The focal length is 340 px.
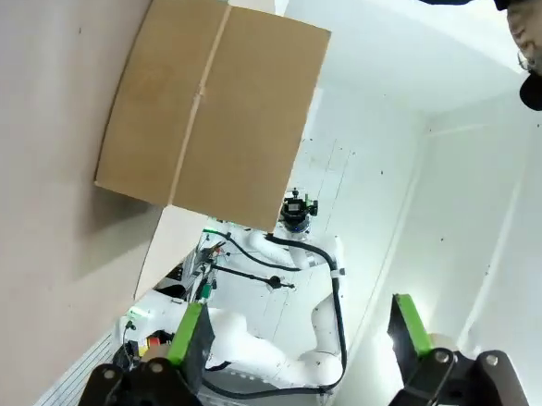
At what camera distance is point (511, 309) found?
1.385 metres

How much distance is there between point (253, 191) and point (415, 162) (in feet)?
10.393

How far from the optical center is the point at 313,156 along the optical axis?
326.9 cm

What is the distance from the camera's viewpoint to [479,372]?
8.0cm

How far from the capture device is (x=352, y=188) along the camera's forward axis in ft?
10.671

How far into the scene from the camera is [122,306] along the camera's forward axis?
57.6cm

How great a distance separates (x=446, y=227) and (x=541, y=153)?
102.3 cm

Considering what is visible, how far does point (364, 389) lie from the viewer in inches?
111.40

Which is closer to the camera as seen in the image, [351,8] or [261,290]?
[351,8]

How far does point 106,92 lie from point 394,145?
318.6 centimetres

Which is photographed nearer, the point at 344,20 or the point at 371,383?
the point at 344,20

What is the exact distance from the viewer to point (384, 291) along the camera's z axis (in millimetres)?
3128

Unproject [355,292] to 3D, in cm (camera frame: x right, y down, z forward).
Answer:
(87.7, 93.2, 333.0)

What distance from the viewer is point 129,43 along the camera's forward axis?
1.129 feet

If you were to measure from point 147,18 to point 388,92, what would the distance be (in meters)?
2.906

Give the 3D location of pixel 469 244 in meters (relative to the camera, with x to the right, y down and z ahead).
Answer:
(1.316, 0.277, 1.950)

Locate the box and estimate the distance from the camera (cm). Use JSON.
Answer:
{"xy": [211, 105], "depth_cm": 35.5}

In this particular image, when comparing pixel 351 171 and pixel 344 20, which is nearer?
pixel 344 20
